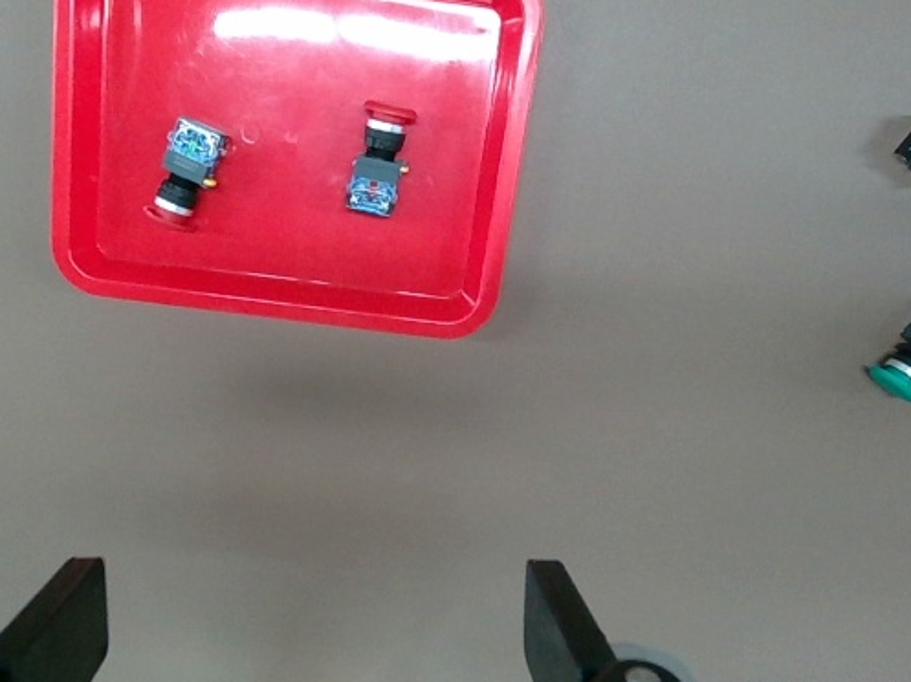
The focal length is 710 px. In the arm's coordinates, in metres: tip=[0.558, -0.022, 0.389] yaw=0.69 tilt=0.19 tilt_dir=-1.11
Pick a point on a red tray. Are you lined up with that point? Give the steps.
Red tray: pixel (253, 33)
Going straight down, the gripper lands at: (370, 249)
Error right in the picture ≈ -0.081 m
Error up in the picture ≈ 0.159 m
Picture right, in the arm's axes = (cos(yaw), sin(yaw)) = (cos(0.69), sin(0.69)) = (0.771, 0.637)
Picture up, in the arm's axes = (-sin(yaw), cos(yaw)) = (-0.637, 0.771)
Move = error right × picture right + error up × picture up = -0.081 × (0.771, 0.637) + 0.159 × (-0.637, 0.771) = (-0.164, 0.071) m
New position = tip + move = (0.558, -0.022) + (-0.164, 0.071) = (0.394, 0.049) m
Distance to move = √((-0.164)² + 0.071²) = 0.179 m
Lined up (within 0.02 m)? 0.179 ≥ 0.02, so no
